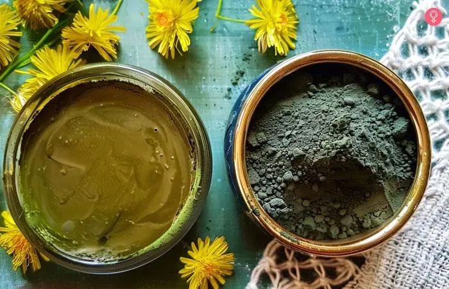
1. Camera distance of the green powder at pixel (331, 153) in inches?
That's 13.0 in.
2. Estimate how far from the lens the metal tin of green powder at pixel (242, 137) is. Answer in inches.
The metal tin of green powder at pixel (242, 137) sits about 13.2 in away.
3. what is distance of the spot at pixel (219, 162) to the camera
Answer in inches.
Estimated at 14.6 in.
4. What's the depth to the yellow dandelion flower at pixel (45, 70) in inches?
Depth: 14.2 in.
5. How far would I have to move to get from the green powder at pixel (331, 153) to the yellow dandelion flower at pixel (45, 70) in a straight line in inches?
I'd say 5.3 in.
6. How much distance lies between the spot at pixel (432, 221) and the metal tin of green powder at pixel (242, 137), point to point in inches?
It comes to 4.0 in.
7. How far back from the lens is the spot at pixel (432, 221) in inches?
Close to 14.5 in.
